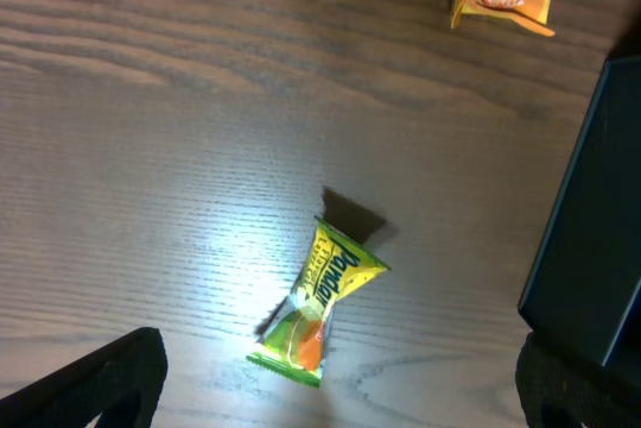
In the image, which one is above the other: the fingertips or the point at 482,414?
The fingertips
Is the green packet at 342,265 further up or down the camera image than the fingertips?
Up
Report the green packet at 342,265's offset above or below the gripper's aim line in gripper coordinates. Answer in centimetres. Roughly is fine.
Down: 6 centimetres
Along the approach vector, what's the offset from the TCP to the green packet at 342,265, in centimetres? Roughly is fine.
Approximately 13 centimetres
